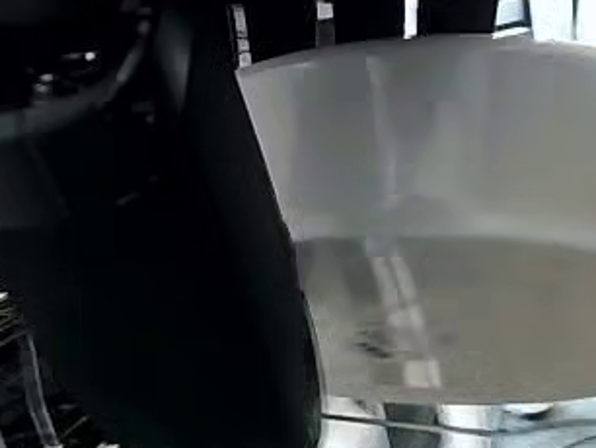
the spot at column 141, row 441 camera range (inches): 3.4
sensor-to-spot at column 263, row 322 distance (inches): 3.1
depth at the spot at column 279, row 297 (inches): 3.2
